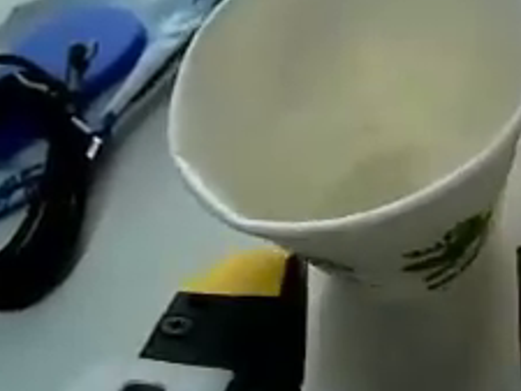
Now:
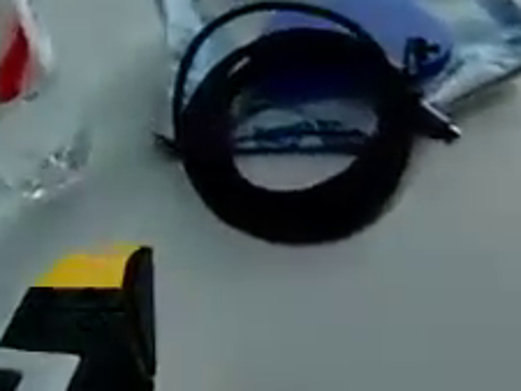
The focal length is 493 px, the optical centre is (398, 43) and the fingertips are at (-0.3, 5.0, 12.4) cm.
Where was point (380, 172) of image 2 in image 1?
[66, 206]
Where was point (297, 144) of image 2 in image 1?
[8, 203]
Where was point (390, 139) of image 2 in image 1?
[59, 169]
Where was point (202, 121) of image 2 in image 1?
out of view
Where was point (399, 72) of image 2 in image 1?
[56, 94]
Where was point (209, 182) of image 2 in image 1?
out of view
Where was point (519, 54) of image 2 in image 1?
[199, 11]
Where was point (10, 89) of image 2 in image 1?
out of view
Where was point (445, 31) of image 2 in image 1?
[134, 18]
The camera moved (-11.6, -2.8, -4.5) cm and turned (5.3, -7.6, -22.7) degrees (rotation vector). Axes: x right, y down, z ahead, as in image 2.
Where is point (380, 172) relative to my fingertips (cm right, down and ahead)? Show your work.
In image 1: (66, 206)
Lens distortion: too large to triangulate
Depth ≈ 20.2 cm
Right of the camera = (x - centre x) * depth / focal length = (380 - 398) * 20.2 / 493 = -0.7 cm
Down from the camera = (y - centre y) * depth / focal length = (172 - 43) * 20.2 / 493 = 5.3 cm
From the fingertips = (right, down, depth) - fingertips = (-0.7, 5.3, 20.2) - (-0.3, 5.0, 12.4) = (-0.4, 0.3, 7.8) cm
Between the fingers? no
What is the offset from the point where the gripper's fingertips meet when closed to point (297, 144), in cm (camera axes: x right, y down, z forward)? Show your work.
In image 1: (8, 203)
Lens distortion: too large to triangulate
Depth ≈ 21.8 cm
Right of the camera ≈ -4.6 cm
Down from the camera ≈ 4.6 cm
From the fingertips = (right, down, depth) - fingertips = (-4.6, 4.6, 21.8) - (-0.3, 5.0, 12.4) = (-4.3, -0.4, 9.4) cm
Between the fingers? no
